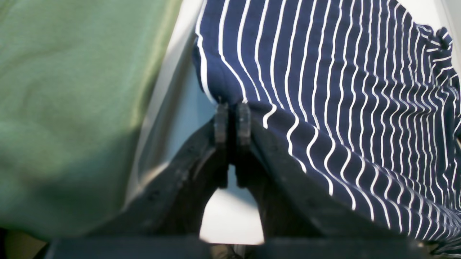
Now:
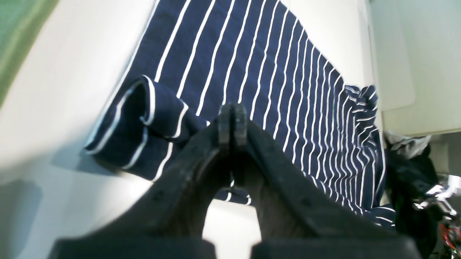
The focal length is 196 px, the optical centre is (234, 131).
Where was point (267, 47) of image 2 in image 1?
[340, 24]
